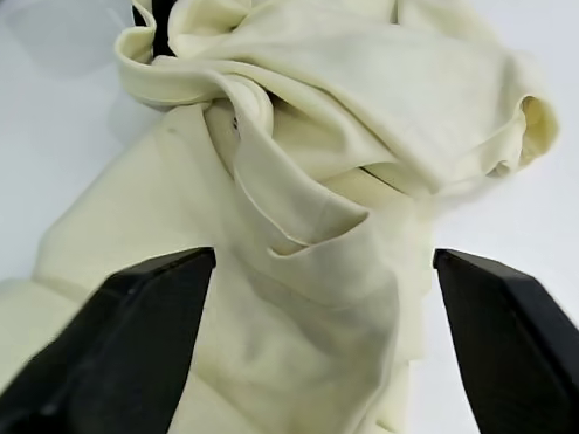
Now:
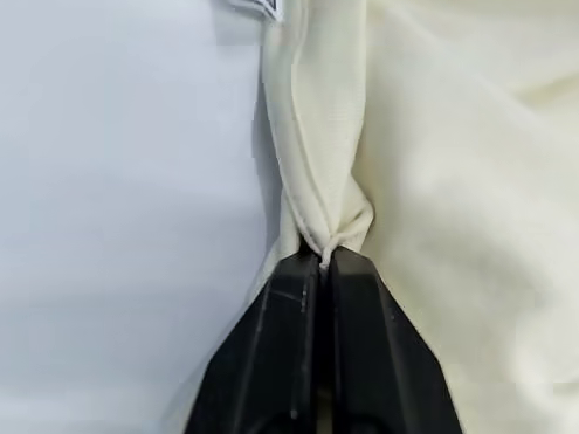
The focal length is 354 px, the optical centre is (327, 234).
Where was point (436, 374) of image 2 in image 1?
on the gripper
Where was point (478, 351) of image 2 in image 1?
out of view
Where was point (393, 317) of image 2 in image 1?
on the gripper
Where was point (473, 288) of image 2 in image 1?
out of view
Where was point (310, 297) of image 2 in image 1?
on the gripper
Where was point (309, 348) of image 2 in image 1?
on the gripper
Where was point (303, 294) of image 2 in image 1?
on the gripper
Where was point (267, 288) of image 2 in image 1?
on the gripper
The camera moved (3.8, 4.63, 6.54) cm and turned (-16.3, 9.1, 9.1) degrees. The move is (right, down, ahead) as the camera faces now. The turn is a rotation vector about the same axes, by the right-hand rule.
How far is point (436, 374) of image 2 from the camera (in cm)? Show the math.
In image 1: it moves with the camera, so can't triangulate
Estimated depth ≈ 6.1 cm
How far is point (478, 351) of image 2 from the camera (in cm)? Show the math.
In image 1: out of view, so can't triangulate
Estimated depth ≈ 9.2 cm
